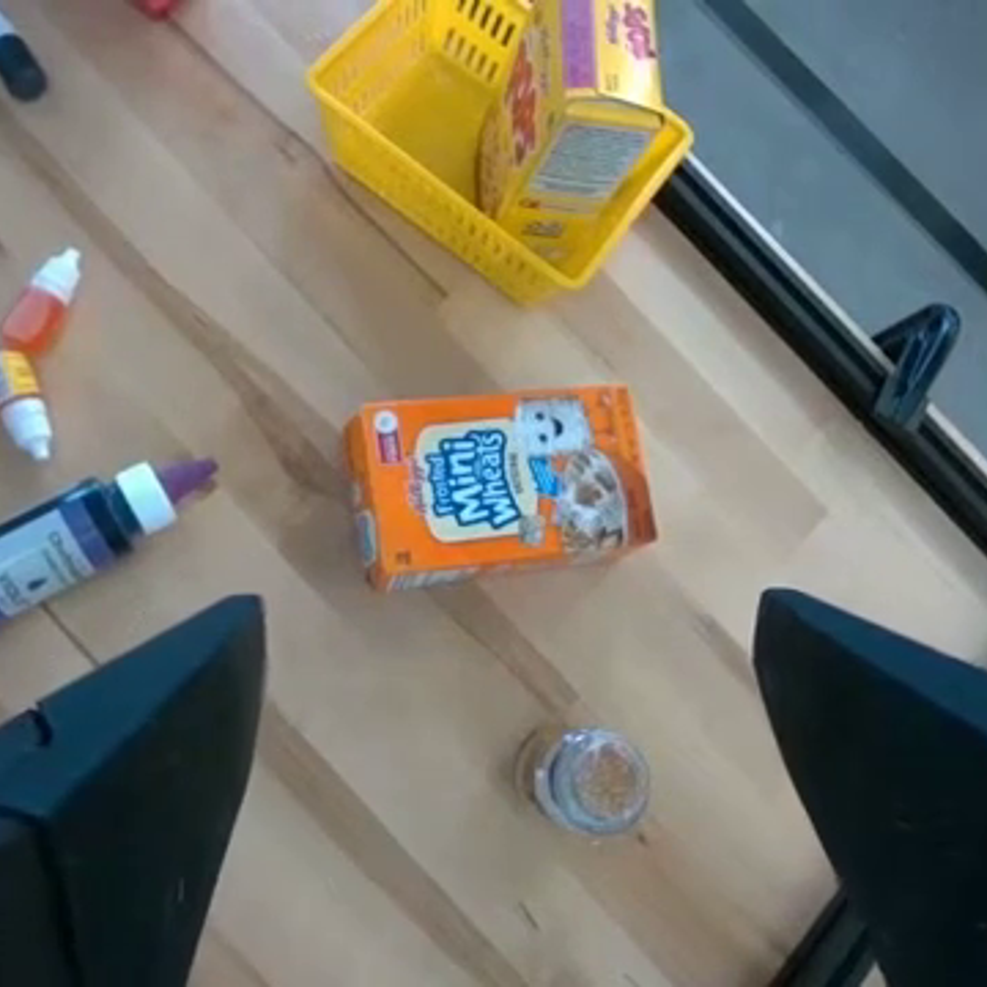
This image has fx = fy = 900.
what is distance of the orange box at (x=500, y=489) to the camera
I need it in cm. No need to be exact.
37 centimetres
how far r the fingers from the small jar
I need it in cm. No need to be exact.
25 centimetres
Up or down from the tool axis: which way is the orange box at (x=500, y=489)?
down
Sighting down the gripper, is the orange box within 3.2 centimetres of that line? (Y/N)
N
